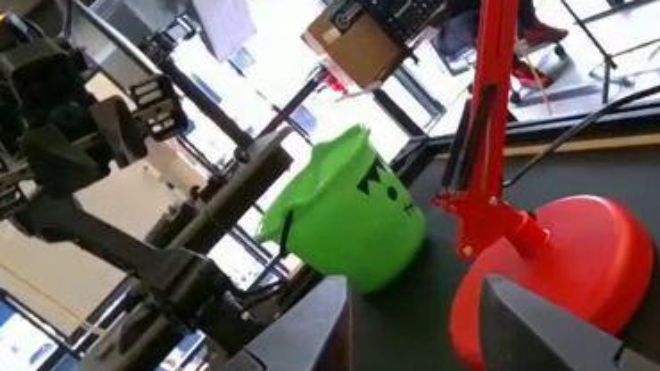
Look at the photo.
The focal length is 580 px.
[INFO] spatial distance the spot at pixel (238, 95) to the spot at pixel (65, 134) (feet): 11
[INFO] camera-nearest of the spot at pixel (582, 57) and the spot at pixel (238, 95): spot at pixel (582, 57)
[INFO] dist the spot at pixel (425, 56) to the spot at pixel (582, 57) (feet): 4
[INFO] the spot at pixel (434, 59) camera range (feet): 13
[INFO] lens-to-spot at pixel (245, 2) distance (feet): 12
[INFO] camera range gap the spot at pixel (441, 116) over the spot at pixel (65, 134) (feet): 11
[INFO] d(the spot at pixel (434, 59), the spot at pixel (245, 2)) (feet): 4
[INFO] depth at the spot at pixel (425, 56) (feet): 13
